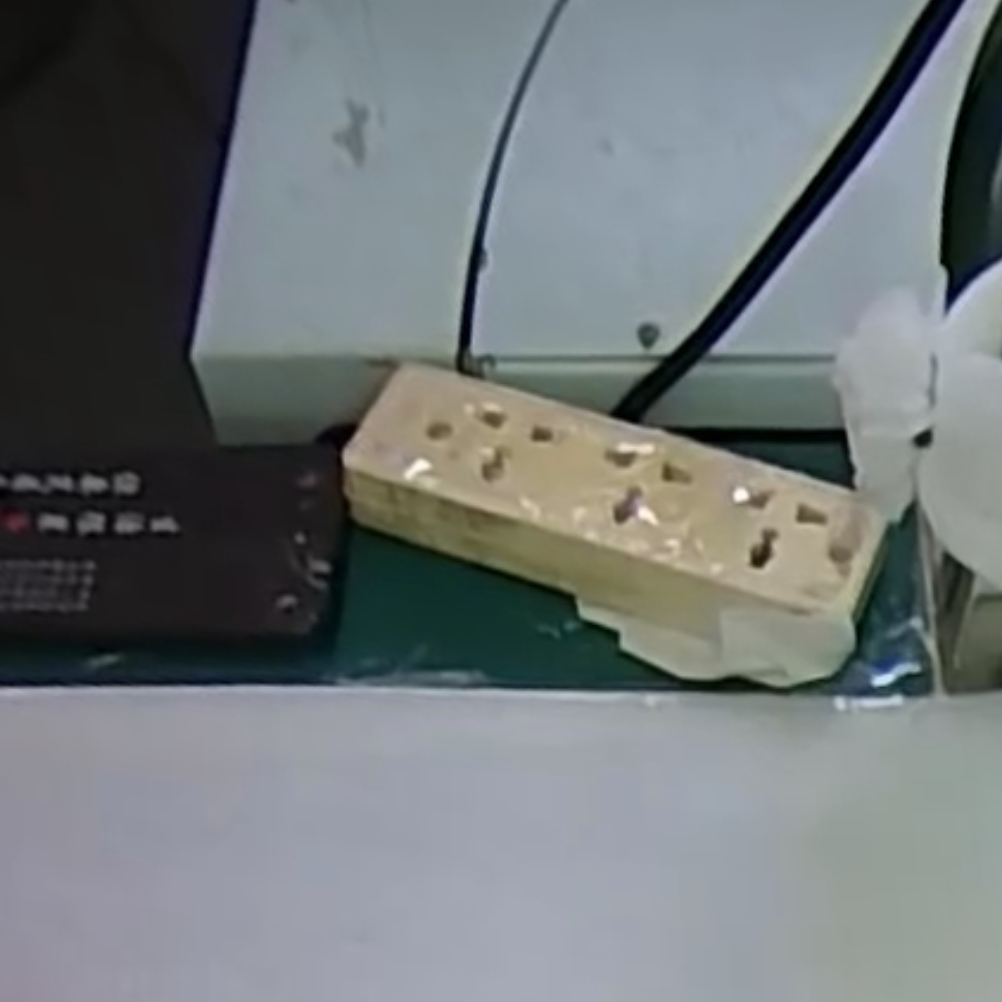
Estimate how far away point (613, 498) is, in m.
0.54
